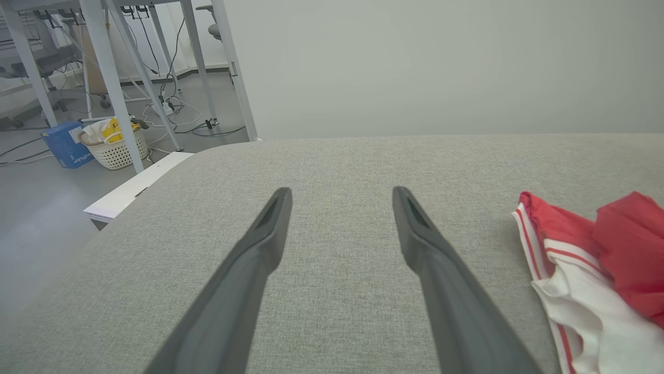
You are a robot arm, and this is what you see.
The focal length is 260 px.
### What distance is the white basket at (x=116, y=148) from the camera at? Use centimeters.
128.0 cm.

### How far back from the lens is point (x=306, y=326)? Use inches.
7.3 in.

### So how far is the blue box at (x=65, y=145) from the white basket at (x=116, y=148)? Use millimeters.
382 mm.

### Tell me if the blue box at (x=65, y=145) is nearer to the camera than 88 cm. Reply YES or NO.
NO.

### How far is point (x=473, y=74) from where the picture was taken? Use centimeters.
56.4 cm.

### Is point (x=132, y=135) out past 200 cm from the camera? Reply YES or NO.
NO.

